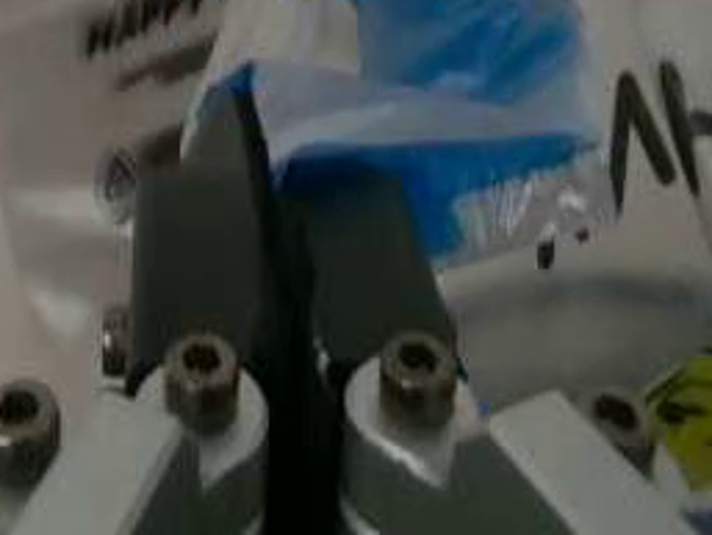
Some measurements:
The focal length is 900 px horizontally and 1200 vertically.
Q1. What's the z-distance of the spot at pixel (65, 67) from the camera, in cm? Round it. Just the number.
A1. 42

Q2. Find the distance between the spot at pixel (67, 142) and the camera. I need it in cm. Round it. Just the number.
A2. 43

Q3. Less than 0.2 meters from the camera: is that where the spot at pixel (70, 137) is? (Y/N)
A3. N

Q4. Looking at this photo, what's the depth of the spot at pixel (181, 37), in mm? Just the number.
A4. 453

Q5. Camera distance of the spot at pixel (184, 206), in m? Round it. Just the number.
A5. 0.11

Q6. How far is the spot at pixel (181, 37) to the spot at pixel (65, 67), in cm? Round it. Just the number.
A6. 6

